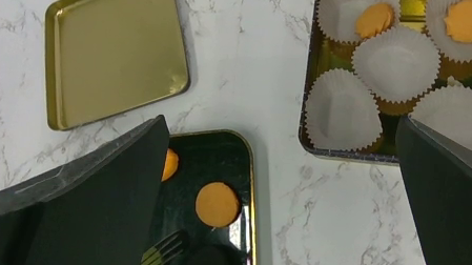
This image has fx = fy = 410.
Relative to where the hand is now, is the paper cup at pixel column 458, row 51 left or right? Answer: Right.
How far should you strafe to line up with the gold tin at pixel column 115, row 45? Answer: 20.1 centimeters left.
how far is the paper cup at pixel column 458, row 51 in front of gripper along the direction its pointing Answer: 16.8 centimeters.
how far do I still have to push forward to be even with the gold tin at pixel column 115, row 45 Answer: 26.5 centimeters.
